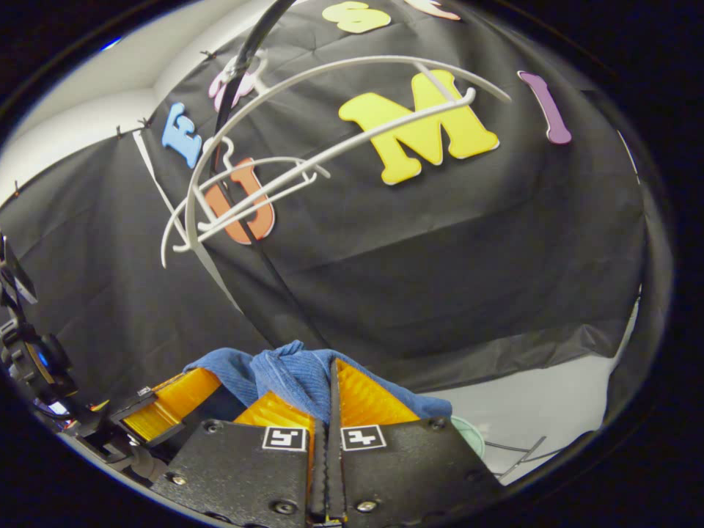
The image puts the spot at [327, 209] at a depth of 26.1 in.
The camera is separated from the spot at [132, 323] by 24.3 in.
The spot at [325, 193] and the spot at [231, 295] are 26.9 in apart.
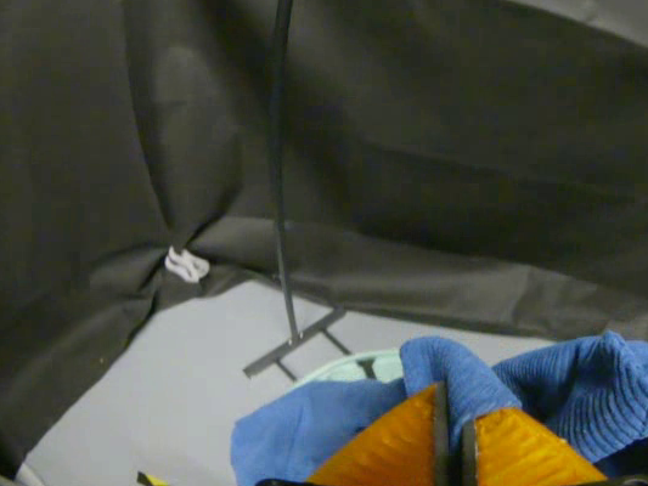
The image puts the spot at [163, 190] at a depth of 34.5 in.
The camera is separated from the spot at [424, 222] by 29.8 in.
The spot at [424, 222] and the spot at [210, 294] are 23.6 in apart.
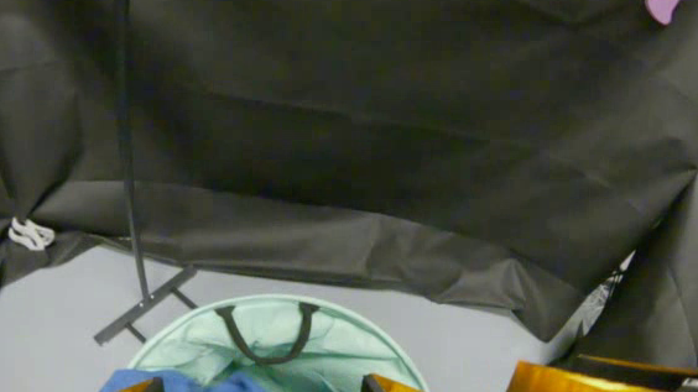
The image puts the spot at [1, 259] at a depth of 25.8 in.
The camera is separated from the spot at [292, 264] by 35.9 in.
The spot at [535, 260] and the spot at [446, 247] are 11.5 in apart.
